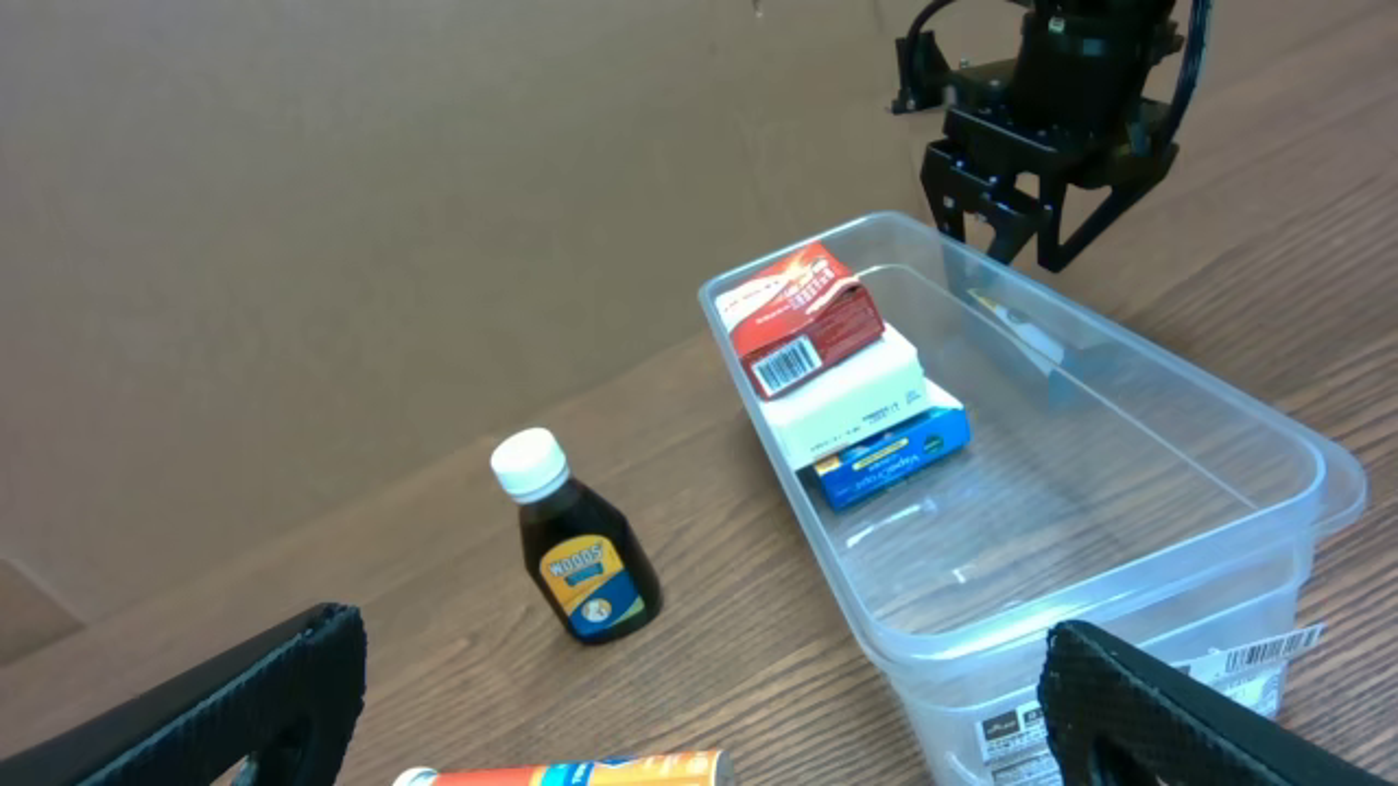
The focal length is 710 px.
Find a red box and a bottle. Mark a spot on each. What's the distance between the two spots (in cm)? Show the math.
Red box: at (798, 313), depth ≈ 34.7 cm
Bottle: at (590, 568), depth ≈ 32.6 cm
Offset in the image plane ≈ 15.5 cm
Depth offset = 34.7 - 32.6 = 2.1 cm
Straight-line distance = √(offset in the image plane² + depth offset²) = √(15.5² + 2.1²) = 15.6 cm
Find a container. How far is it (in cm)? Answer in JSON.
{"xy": [1132, 503], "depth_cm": 28.1}
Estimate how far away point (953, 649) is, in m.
0.173
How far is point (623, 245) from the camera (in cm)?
58.5
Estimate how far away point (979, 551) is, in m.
0.315
